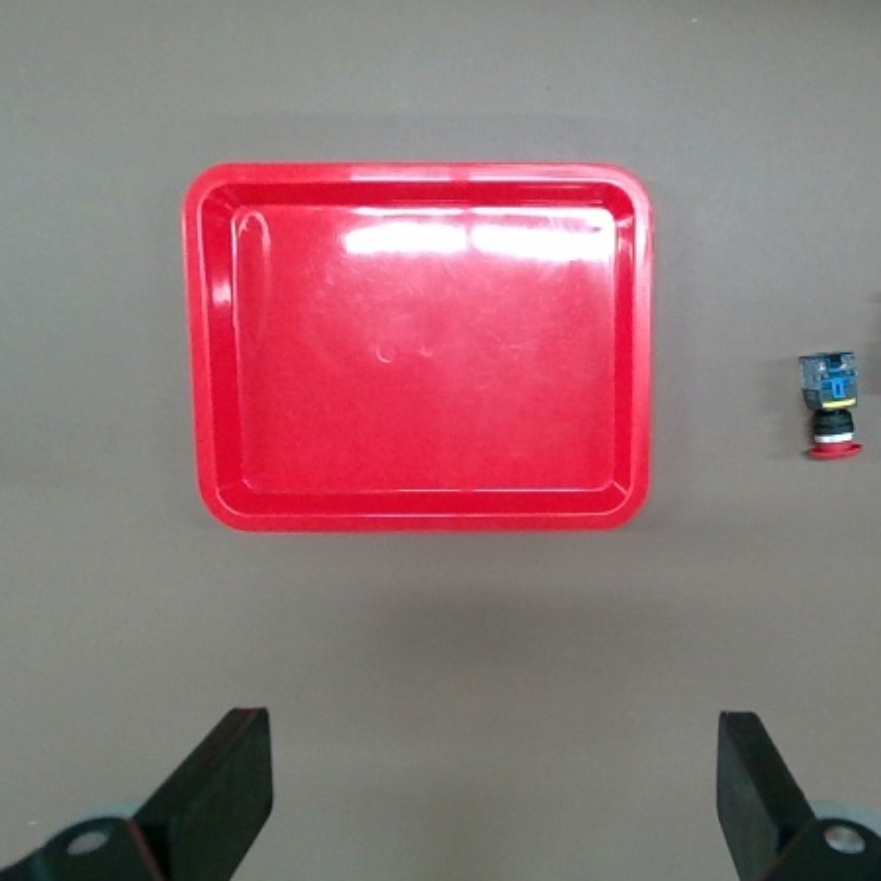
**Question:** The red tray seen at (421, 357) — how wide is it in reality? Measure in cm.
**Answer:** It's about 33.0 cm across.

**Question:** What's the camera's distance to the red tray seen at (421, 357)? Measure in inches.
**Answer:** Close to 22.6 in.

